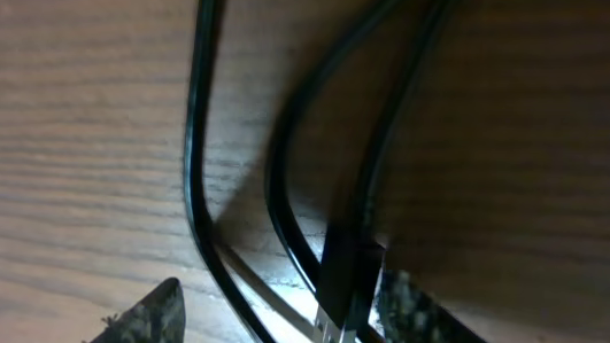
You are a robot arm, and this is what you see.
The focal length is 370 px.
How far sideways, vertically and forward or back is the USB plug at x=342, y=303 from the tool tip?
right by 1.7 cm, up by 0.7 cm, back by 0.2 cm

